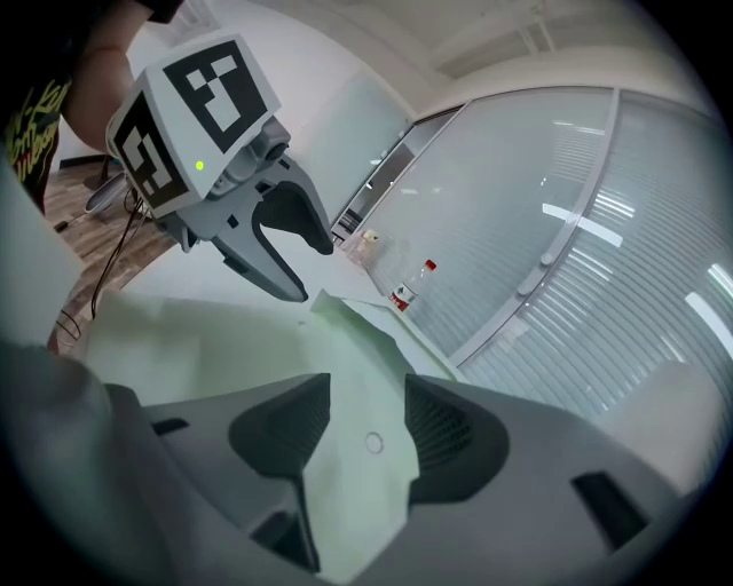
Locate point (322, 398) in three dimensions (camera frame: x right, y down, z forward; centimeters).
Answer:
(-2.6, 6.3, 9.1)

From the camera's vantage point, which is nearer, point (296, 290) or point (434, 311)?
point (296, 290)

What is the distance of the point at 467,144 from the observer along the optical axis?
0.673 metres

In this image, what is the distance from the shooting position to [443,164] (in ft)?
2.516

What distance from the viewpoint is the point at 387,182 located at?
1.718 m

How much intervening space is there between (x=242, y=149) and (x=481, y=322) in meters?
0.533

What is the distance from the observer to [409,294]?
481 millimetres

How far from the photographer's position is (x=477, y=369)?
37.3cm

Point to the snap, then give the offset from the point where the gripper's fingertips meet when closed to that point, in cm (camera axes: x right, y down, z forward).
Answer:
[373, 442], offset (1.5, 13.3, 6.8)

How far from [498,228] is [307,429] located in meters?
0.644

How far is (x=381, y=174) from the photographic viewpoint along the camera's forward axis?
1.657m

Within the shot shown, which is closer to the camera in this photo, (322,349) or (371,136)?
(322,349)

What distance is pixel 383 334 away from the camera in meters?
0.388

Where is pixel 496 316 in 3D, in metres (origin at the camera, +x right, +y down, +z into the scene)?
(0.313, 0.059, 0.361)

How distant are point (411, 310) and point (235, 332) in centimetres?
54.0

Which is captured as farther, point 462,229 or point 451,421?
point 462,229

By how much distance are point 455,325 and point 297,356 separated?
429mm

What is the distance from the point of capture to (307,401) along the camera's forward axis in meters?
0.075
